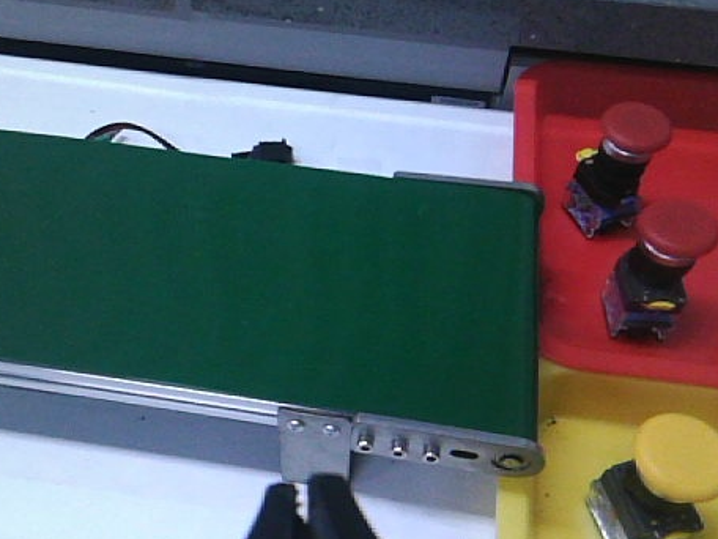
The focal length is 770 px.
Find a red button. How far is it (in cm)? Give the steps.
Pixel: (635, 126)
Opposite edges: (602, 127), (669, 127)
Apparent size = 669 - 602 = 67 px
Physical size ≈ 3.4 cm
Depth = focal length × physical size / apparent size = 770 × 3.4 / 67 = 39.1 cm
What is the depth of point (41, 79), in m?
0.580
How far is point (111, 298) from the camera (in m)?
0.367
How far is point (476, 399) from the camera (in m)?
0.331
